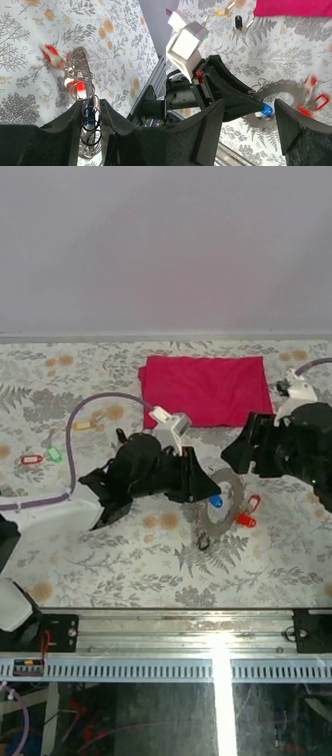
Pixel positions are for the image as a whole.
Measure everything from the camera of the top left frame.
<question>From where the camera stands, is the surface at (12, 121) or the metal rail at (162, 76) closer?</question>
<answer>The surface at (12, 121).</answer>
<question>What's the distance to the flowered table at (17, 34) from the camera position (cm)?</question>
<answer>21.9 centimeters.</answer>
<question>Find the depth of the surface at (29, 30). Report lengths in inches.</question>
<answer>9.1 inches.</answer>
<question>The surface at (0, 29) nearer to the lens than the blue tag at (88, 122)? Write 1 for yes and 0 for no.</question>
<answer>0</answer>
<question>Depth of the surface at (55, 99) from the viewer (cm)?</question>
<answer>24.9 centimeters.</answer>
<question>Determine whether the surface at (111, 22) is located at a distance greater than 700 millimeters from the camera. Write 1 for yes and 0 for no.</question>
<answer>0</answer>
